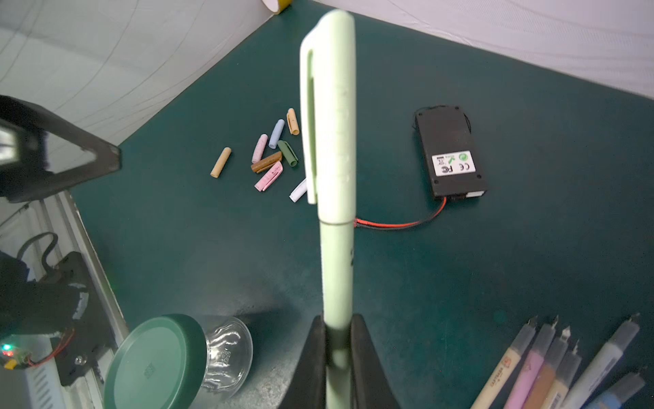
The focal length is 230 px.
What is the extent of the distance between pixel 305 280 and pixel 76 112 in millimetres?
594

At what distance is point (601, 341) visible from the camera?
23.2 cm

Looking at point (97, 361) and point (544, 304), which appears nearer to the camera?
point (544, 304)

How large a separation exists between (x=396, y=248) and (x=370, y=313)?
83 millimetres

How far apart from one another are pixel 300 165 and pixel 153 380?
296 mm

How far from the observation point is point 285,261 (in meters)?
0.329

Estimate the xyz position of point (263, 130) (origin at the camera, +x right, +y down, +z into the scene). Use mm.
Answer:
(-149, -123, 451)

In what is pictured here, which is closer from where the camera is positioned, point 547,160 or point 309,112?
point 309,112

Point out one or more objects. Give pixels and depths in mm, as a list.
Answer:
- green pen (336, 269): 80 mm
- black battery (450, 152): 323 mm
- mat (530, 248): 278 mm
- jar (156, 361): 198 mm

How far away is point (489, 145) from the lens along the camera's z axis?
0.346 m

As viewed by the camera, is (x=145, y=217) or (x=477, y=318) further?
(x=145, y=217)

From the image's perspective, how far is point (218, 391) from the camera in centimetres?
27.1

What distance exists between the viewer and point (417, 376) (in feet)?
0.810

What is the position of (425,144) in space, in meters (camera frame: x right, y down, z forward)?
(0.127, -0.072, 0.336)

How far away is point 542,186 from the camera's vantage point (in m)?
0.306

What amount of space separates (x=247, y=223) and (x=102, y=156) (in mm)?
220

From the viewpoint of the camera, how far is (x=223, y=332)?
0.938ft

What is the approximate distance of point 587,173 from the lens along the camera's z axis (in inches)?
11.90
